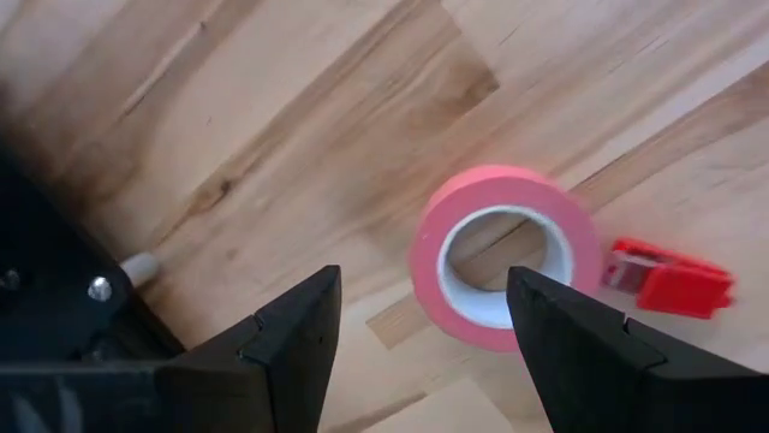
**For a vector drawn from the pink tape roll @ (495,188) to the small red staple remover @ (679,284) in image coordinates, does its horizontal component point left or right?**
right

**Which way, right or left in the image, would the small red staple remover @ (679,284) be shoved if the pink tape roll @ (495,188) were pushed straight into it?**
right

